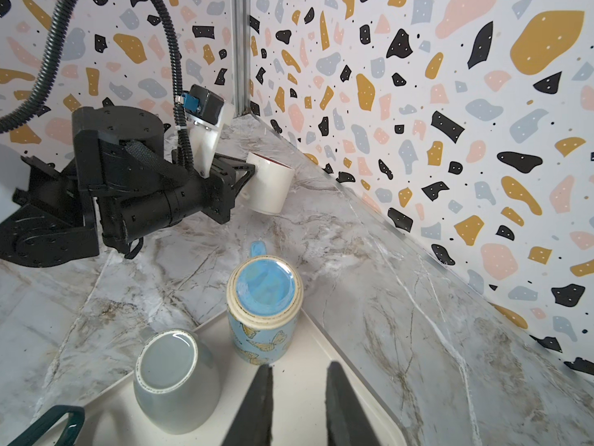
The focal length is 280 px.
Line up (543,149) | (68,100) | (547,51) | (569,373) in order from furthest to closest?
(68,100) → (569,373) → (543,149) → (547,51)

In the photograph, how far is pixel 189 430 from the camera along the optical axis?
0.30 meters

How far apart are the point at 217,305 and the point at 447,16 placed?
1.632 ft

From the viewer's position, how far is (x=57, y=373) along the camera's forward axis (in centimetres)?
32.5

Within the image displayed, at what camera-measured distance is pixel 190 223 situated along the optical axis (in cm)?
49.2

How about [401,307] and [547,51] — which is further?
[401,307]

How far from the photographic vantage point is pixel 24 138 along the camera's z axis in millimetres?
532

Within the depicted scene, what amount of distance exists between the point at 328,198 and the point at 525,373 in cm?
41.0

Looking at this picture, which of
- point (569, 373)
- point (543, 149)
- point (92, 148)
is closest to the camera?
point (92, 148)

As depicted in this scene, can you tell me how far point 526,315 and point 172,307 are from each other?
561 millimetres

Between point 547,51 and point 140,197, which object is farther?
point 547,51

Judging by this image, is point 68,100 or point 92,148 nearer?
point 92,148

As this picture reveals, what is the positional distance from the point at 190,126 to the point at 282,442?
349 millimetres

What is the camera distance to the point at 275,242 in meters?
0.49

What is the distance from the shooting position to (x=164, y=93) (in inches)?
25.68

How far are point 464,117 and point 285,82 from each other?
402 mm

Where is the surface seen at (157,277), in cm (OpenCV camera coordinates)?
(-21.0, 7.6, 42.0)

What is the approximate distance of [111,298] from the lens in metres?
0.39

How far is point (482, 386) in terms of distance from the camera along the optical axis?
1.241 feet

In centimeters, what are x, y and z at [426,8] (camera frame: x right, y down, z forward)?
(18.5, -28.6, 38.8)

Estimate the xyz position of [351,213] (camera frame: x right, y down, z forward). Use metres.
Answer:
(0.111, -0.019, 0.563)

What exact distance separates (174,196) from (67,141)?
45.4 cm

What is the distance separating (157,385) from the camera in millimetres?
241
